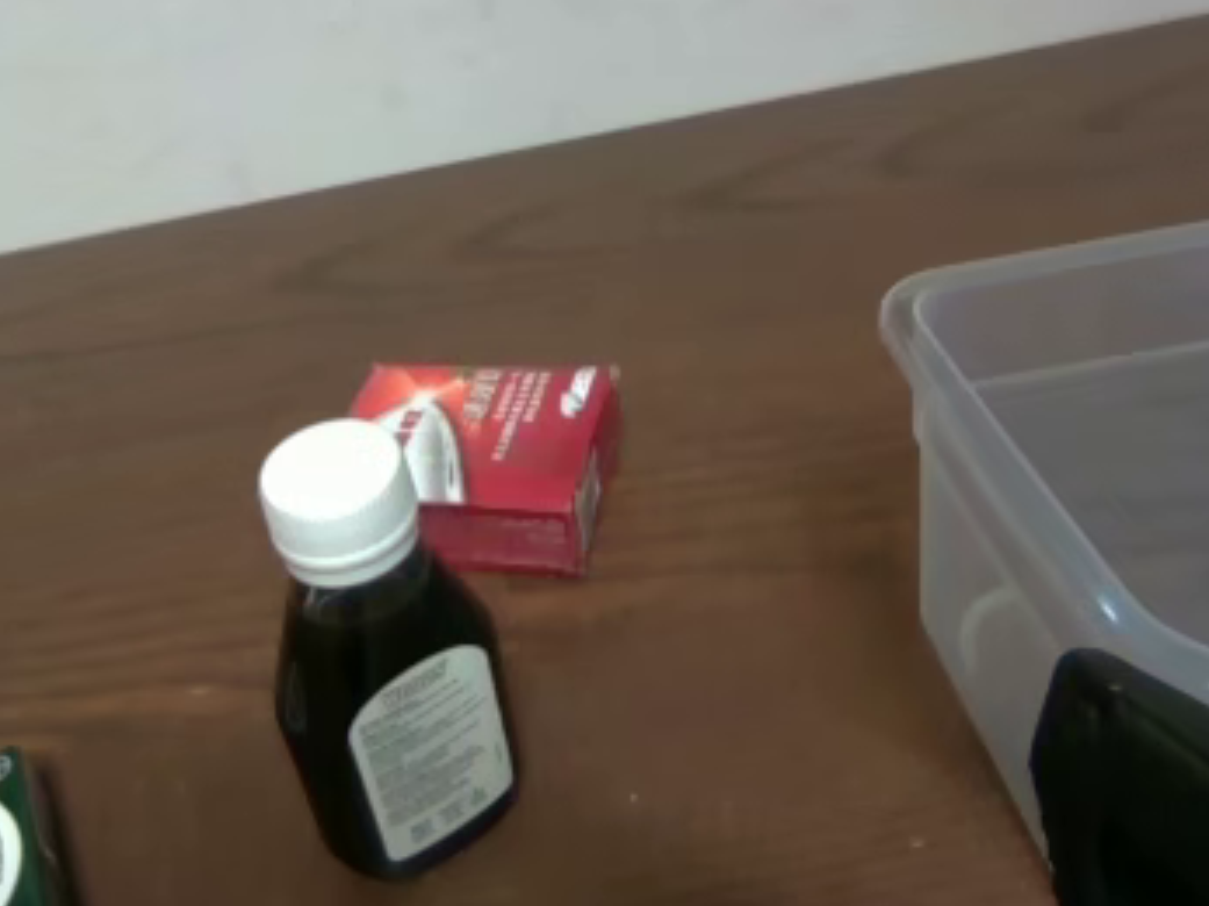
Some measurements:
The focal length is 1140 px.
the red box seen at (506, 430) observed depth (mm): 350
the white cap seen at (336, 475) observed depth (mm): 221
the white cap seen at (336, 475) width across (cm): 2.9
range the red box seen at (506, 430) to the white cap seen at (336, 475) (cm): 13.4
